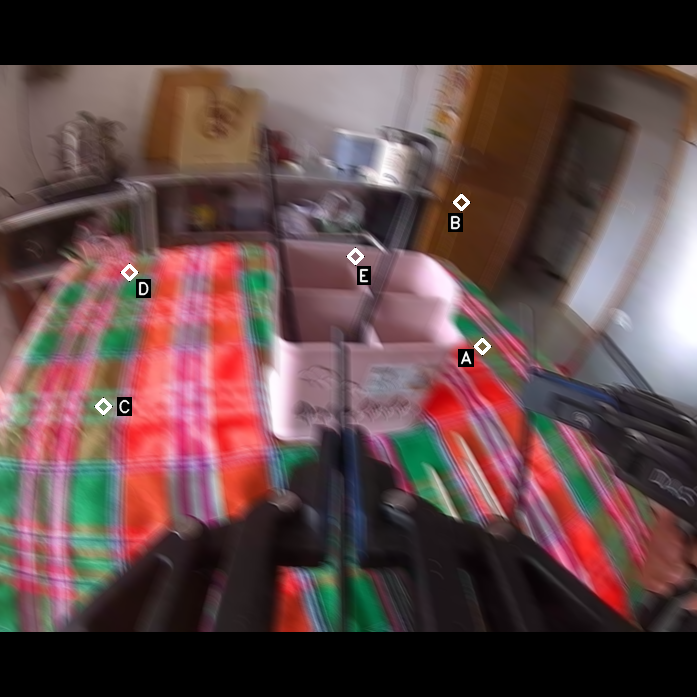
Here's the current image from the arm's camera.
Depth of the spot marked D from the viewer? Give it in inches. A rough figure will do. 16
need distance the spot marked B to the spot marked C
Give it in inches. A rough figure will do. 59
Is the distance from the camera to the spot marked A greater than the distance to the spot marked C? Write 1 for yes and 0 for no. 1
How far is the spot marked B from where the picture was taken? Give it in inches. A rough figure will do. 52
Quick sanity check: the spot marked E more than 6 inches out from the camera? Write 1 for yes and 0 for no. 1
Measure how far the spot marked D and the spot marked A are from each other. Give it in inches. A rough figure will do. 22
